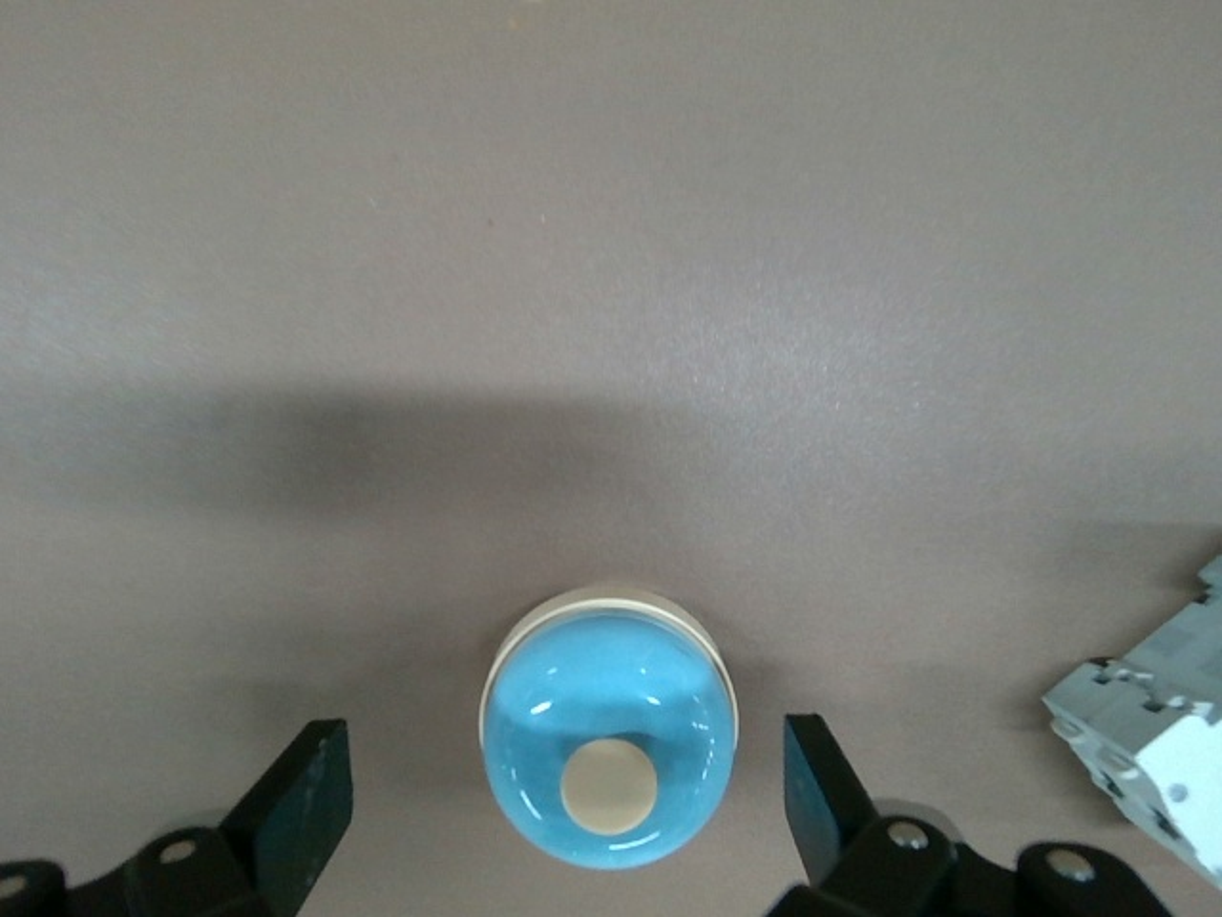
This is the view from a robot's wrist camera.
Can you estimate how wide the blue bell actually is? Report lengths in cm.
5.7 cm
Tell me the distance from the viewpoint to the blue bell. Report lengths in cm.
14.9 cm
